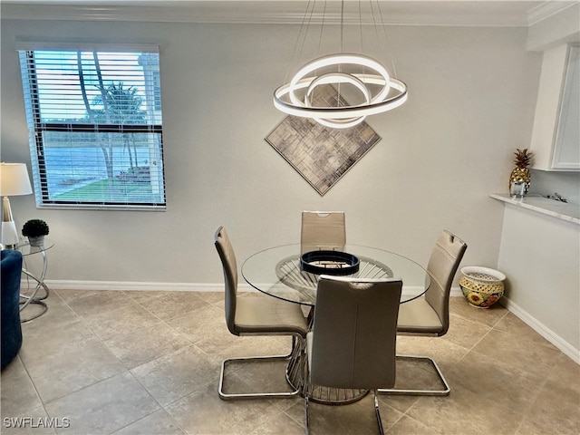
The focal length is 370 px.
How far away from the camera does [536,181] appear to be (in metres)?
3.45

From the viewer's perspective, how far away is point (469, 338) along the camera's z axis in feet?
9.34

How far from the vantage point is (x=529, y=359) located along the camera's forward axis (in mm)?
2592

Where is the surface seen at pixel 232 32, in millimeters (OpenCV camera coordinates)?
(-498, -1603, 3176)

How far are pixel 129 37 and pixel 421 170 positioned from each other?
285 centimetres

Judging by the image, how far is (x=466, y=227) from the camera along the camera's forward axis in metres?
3.51

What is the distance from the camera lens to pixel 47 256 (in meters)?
3.58

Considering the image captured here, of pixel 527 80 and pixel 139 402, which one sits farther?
pixel 527 80

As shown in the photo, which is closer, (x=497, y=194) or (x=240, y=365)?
(x=240, y=365)

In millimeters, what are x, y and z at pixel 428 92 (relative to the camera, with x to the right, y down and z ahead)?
(1227, -1107, 3260)

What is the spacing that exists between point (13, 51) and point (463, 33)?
3915 mm

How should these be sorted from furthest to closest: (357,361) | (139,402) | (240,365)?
(240,365) → (139,402) → (357,361)

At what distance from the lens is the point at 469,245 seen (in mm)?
3547

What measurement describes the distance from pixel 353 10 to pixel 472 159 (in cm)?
169

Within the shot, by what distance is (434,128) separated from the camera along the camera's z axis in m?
3.32

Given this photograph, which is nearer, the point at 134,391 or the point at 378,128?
the point at 134,391

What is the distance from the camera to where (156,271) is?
143 inches

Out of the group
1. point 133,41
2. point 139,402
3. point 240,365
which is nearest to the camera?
point 139,402

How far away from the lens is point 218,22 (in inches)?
124

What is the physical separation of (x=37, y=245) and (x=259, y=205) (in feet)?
6.26

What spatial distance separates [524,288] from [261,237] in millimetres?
2367

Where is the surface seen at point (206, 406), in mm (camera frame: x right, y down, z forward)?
(-477, 1075, 2088)

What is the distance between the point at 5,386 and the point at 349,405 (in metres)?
2.04
